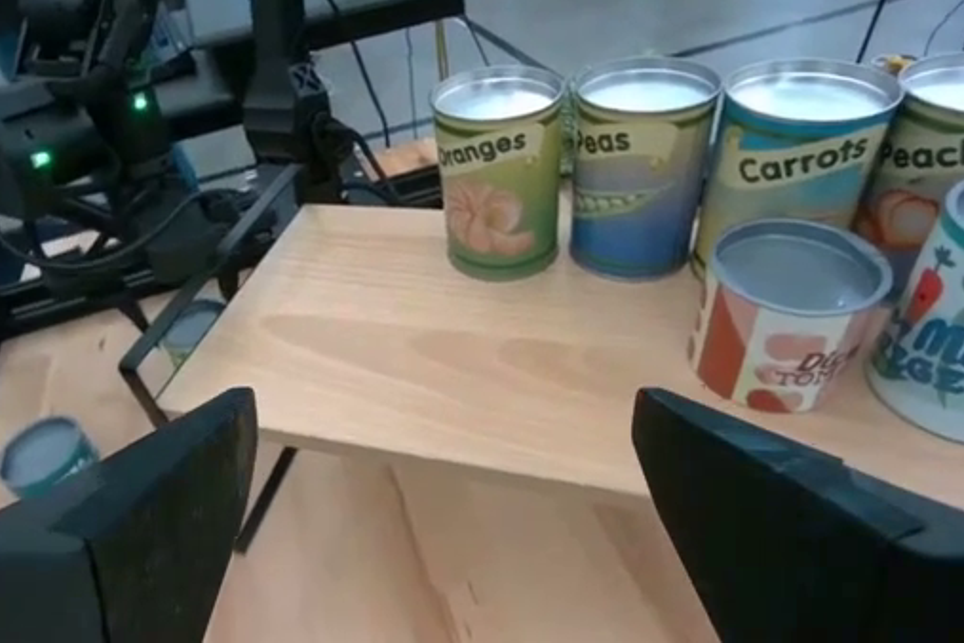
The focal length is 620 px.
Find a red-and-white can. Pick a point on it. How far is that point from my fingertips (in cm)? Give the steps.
Where the fingertips would meet: pixel (456, 409), depth: about 10.9 cm
Red-and-white can: pixel (782, 320), depth: about 22.9 cm
Forward = object depth - fingertip depth = 22.9 - 10.9 = 12.0 cm
Right of the fingertips: about 13.4 cm
Down from the fingertips: about -1.3 cm
Distance = sqrt(forward^2 + right^2 + down^2) = sqrt(12.0^2 + 13.4^2 + (-1.3)^2) = 18.0 cm
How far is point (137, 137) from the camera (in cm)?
41.9
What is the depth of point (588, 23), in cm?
347.0
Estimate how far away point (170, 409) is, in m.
0.312
